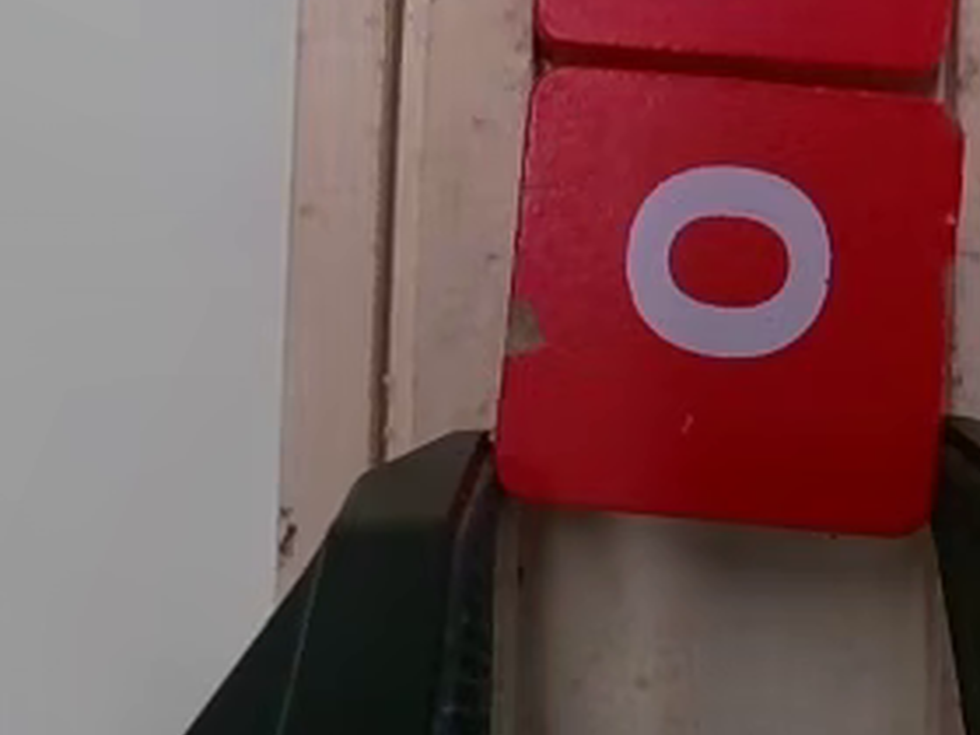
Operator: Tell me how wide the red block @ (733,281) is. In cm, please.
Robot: Probably around 3.0 cm.
